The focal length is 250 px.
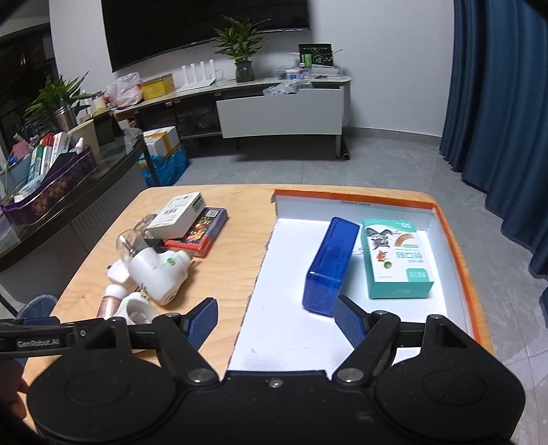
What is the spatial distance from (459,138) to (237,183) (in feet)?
4.250

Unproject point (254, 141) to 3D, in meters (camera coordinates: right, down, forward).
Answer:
(-0.138, -0.661, 1.616)

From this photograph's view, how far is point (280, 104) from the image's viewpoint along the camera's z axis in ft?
3.566

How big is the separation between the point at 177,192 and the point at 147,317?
30.3 cm

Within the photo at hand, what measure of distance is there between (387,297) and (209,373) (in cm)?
24.1

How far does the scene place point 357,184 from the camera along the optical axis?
1155mm

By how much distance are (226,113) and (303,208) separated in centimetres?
101.6

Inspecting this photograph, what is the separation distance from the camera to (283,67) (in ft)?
4.209

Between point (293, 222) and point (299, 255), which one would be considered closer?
point (299, 255)

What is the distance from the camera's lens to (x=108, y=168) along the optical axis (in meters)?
0.507

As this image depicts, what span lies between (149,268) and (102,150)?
0.619 meters

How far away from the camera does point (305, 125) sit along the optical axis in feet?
3.780

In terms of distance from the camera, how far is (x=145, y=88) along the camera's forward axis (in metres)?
1.290

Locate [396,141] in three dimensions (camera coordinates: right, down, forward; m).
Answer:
(0.832, -0.684, 1.526)

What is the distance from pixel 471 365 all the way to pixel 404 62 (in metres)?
1.753

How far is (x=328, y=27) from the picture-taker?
3.617 feet

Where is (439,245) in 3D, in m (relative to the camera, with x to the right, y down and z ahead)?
(0.210, 0.005, 0.280)

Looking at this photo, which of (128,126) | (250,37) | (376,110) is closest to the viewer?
(250,37)

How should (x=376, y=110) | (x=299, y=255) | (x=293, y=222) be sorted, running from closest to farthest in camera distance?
(x=299, y=255)
(x=293, y=222)
(x=376, y=110)

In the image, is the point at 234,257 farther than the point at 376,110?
No

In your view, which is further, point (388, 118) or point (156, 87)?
point (388, 118)

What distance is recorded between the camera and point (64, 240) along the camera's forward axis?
458 millimetres

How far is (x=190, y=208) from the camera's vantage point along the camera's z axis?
13.67 inches
